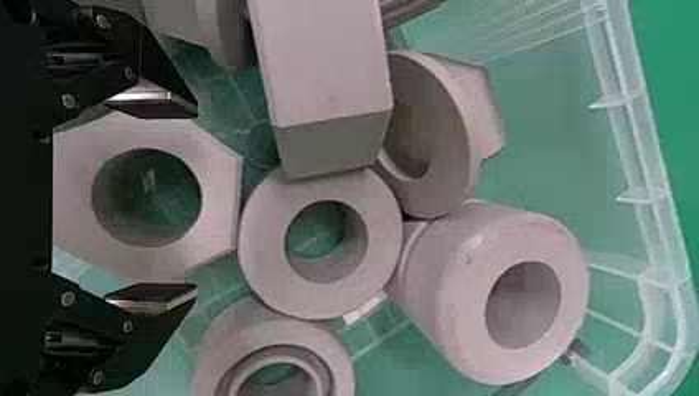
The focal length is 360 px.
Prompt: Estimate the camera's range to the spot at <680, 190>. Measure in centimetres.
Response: I'd estimate 36.6 centimetres.

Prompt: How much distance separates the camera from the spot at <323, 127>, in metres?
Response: Roughly 0.149 metres.

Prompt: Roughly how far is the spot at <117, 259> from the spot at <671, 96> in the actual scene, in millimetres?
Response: 482 millimetres or so.

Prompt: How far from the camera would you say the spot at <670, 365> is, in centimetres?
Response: Somewhere near 17.9 centimetres.

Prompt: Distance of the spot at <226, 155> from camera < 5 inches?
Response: no

